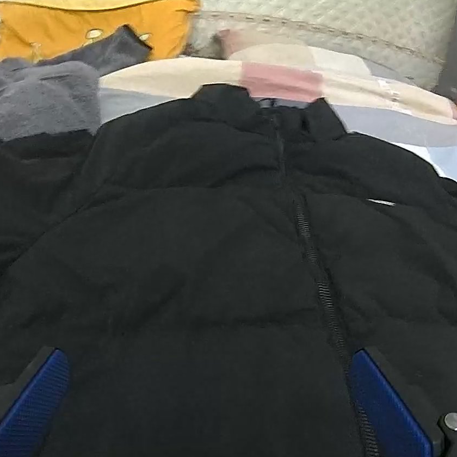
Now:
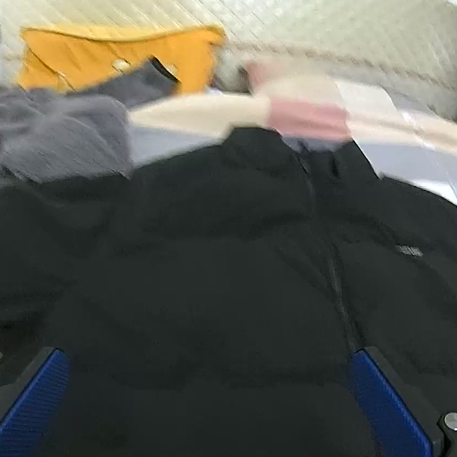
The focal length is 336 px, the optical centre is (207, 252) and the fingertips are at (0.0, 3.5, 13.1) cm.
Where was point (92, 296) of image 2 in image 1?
[56, 246]
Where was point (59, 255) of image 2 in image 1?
[23, 208]
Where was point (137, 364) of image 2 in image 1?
[99, 311]
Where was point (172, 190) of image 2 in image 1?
[138, 142]
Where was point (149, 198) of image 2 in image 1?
[115, 152]
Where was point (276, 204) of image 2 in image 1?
[243, 155]
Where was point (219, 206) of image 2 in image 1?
[185, 157]
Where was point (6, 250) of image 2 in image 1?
out of view
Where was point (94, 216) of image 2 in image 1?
[60, 171]
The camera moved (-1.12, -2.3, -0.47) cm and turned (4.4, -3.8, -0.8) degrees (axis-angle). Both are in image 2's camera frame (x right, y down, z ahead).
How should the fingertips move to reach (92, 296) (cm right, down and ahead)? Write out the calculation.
Same point in image 1: (56, 246)
Lens distortion: too large to triangulate
Depth ~ 26.5 cm
Right of the camera ~ -9.6 cm
Down from the camera ~ 3.6 cm
From the fingertips = (right, down, depth) - fingertips = (-9.6, 3.6, 26.5) - (0.0, 3.5, 13.1) = (-9.6, 0.1, 13.4) cm
Between the fingers? no
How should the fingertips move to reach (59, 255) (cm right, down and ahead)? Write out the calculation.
Same point in image 1: (23, 208)
Lens distortion: too large to triangulate
Depth ~ 28.9 cm
Right of the camera ~ -13.8 cm
Down from the camera ~ 0.3 cm
From the fingertips = (right, down, depth) - fingertips = (-13.8, 0.3, 28.9) - (0.0, 3.5, 13.1) = (-13.8, -3.2, 15.8) cm
Between the fingers? no
